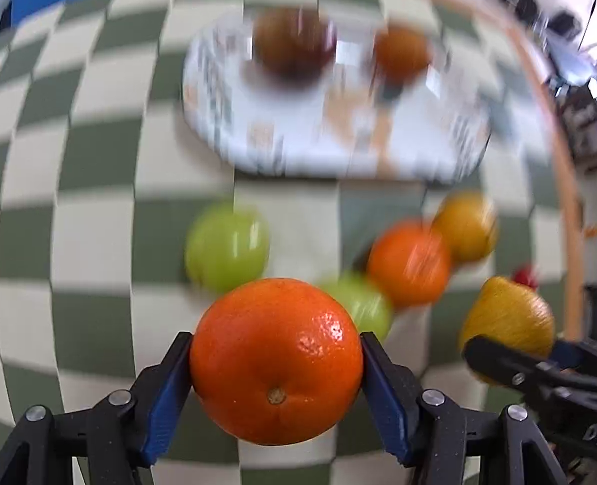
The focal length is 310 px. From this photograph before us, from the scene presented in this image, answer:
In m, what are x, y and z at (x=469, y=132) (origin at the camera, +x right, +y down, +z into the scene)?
(0.163, -0.104, 0.245)

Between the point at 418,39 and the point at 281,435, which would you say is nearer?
the point at 281,435

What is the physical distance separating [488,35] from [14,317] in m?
0.670

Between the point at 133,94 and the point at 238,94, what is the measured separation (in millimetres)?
98

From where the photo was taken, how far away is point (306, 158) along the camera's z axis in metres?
0.210

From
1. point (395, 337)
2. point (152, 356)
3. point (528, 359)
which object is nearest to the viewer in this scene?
point (528, 359)

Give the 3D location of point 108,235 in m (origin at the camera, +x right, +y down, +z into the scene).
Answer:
(-0.147, -0.007, 0.206)

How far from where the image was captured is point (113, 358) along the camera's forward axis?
0.196 m

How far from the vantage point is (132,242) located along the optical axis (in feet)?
0.686

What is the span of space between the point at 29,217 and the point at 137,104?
0.142m

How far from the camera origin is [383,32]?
212 millimetres

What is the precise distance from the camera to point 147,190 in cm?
21.5

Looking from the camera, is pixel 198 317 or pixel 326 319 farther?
pixel 198 317

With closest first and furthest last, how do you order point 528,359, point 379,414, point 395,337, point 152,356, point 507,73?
1. point 379,414
2. point 528,359
3. point 152,356
4. point 395,337
5. point 507,73

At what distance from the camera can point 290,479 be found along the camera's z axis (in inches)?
8.12

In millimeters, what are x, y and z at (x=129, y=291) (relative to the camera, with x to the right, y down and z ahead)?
(-127, 36, 205)

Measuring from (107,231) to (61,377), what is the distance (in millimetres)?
136

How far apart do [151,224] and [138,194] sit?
0.028m

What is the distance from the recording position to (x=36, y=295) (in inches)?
7.41

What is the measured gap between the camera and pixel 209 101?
21.5cm

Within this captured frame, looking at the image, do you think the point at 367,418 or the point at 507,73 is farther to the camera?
the point at 507,73

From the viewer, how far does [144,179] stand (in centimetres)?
21.6

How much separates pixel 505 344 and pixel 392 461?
17.9 cm
